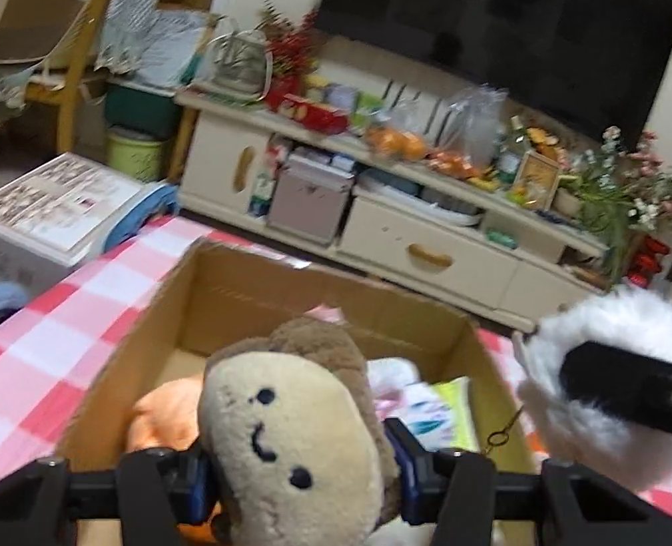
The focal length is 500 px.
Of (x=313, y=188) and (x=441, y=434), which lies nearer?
(x=441, y=434)

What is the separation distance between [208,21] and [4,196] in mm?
1257

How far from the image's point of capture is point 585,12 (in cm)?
128.1

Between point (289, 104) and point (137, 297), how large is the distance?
1.070 meters

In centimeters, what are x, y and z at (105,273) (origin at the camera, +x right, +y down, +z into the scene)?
(-20.7, -0.2, 41.6)

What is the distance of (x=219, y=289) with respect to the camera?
1.096ft

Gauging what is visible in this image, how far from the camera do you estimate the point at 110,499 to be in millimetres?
85

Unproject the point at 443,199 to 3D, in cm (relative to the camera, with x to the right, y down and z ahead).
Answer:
(31.2, -21.6, 141.9)

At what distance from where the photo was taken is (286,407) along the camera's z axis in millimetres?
104

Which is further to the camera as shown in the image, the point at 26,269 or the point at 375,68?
the point at 375,68

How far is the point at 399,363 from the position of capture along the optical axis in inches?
11.52

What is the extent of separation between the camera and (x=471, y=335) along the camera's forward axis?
334mm

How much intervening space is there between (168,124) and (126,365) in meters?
1.387

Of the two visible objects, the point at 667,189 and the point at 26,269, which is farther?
the point at 667,189

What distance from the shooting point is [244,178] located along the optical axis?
1.425 meters

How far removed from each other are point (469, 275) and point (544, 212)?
1.008 feet

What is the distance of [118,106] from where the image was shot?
1.433 meters

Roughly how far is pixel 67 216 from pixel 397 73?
50.04 inches

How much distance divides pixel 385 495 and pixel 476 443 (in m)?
0.175

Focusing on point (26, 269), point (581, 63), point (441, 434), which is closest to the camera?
point (441, 434)

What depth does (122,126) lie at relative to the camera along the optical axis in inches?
57.54

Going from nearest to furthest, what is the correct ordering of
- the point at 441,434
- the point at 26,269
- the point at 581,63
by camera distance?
1. the point at 441,434
2. the point at 26,269
3. the point at 581,63

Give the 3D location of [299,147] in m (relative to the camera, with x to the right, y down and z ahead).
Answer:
(-0.101, -0.357, 1.383)
